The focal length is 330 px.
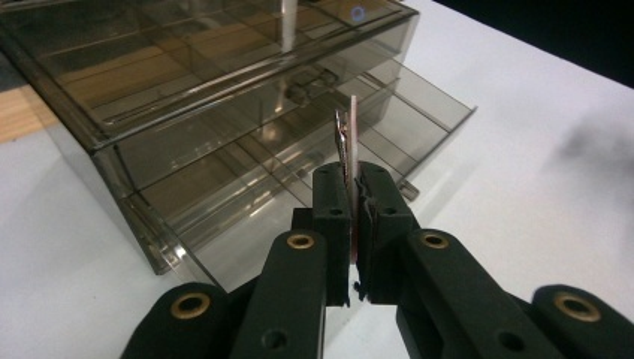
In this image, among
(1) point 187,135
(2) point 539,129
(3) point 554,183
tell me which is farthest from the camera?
(2) point 539,129

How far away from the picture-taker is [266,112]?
178 millimetres

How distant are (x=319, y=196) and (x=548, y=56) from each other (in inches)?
21.66

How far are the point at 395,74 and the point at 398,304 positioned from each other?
0.749 feet

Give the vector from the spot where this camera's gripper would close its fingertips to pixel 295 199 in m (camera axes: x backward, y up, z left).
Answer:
(-0.128, -0.007, 0.026)

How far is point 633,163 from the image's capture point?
336 millimetres

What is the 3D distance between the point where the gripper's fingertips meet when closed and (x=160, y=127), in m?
0.079

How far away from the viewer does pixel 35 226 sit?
7.84 inches

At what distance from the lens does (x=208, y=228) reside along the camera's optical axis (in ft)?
0.707

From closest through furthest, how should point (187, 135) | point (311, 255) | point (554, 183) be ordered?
point (311, 255), point (187, 135), point (554, 183)

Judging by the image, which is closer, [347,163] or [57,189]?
[347,163]

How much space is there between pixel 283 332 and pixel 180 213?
5.67 inches

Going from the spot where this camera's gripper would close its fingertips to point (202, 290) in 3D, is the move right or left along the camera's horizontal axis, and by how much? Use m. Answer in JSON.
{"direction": "left", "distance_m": 0.031}

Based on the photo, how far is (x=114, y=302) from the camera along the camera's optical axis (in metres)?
0.178

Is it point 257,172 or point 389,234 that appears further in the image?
point 257,172

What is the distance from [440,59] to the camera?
1.383ft

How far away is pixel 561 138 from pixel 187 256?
387 millimetres

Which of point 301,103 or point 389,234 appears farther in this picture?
point 301,103

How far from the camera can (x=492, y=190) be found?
279 millimetres

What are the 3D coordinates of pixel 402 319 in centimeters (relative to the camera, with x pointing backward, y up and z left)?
(-7.8, -3.4, -2.1)

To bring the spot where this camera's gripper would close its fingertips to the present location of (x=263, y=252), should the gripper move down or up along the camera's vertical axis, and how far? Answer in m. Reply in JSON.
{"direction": "down", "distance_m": 0.040}

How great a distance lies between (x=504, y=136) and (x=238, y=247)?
286 millimetres

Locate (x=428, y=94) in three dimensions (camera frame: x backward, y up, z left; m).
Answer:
(-0.261, 0.068, -0.090)

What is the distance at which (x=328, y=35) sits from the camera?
20.0cm

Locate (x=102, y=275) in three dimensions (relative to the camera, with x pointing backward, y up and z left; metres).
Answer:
(-0.186, -0.056, 0.124)

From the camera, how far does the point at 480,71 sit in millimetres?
417

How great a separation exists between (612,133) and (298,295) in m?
0.464
